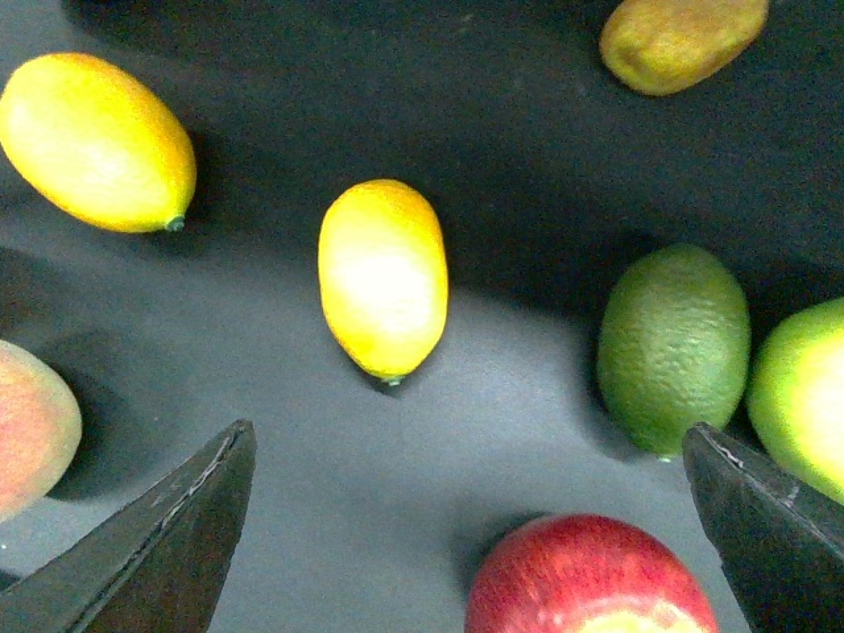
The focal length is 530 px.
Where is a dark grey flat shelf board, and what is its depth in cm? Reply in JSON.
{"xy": [503, 132], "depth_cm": 26.8}
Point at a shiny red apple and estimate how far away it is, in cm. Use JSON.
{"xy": [586, 580], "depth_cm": 16.8}
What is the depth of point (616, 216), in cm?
25.7
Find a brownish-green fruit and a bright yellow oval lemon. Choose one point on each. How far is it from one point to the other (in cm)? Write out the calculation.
Brownish-green fruit: at (683, 40), depth ≈ 23.2 cm
Bright yellow oval lemon: at (383, 277), depth ≈ 20.5 cm
Difference across the image ≈ 17.1 cm
Depth difference = 23.2 − 20.5 = 2.7 cm
Total distance = √(difference across the image² + depth difference²) = √(17.1² + 2.7²) = 17.3 cm
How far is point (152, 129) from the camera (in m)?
0.218
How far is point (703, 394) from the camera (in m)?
0.190
